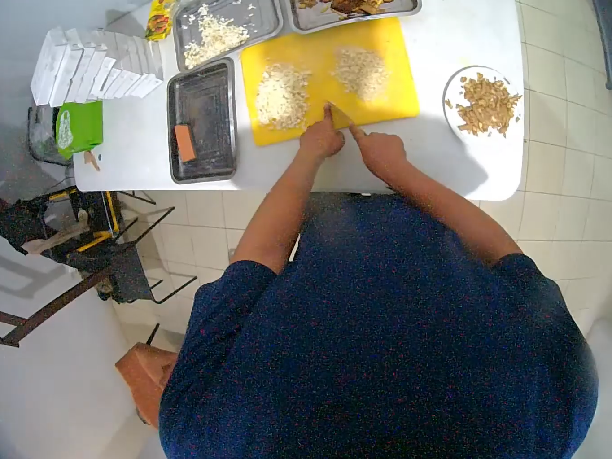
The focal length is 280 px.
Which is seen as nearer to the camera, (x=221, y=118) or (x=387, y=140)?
(x=387, y=140)

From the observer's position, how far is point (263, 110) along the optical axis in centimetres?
67.1

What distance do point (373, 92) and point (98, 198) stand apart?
6.685 ft

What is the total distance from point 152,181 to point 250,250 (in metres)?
0.64

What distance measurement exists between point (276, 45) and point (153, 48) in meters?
0.46

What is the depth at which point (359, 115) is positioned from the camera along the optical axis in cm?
64.1

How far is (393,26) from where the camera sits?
552mm

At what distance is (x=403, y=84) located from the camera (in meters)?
0.60

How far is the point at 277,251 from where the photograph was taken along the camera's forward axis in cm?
38.7

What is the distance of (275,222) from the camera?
16.67 inches

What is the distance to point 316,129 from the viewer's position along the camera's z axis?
0.57 m

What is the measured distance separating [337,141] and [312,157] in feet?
0.33

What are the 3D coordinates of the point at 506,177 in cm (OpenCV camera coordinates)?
(53.6, -13.6, 58.9)

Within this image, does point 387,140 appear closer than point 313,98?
Yes

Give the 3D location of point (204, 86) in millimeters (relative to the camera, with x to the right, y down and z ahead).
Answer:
(-312, -411, 696)

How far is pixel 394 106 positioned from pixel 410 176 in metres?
0.27

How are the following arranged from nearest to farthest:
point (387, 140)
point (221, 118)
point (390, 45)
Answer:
1. point (387, 140)
2. point (390, 45)
3. point (221, 118)

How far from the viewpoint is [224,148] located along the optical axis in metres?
0.74

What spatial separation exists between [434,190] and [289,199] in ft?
0.82

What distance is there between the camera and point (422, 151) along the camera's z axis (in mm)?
652

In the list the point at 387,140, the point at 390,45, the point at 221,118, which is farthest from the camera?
the point at 221,118

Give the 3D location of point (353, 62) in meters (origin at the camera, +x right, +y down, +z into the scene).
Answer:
(0.107, -0.411, 0.582)
